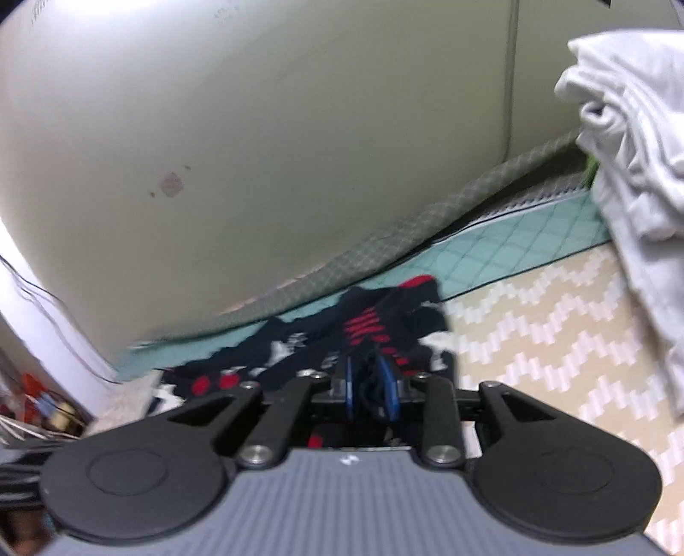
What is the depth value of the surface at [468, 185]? 11.5 inches
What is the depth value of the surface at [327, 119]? 11.0 inches
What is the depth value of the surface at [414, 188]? 12.2 inches
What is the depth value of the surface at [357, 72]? 9.7 inches
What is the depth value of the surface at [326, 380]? 3.8 inches
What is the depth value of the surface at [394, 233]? 13.0 inches
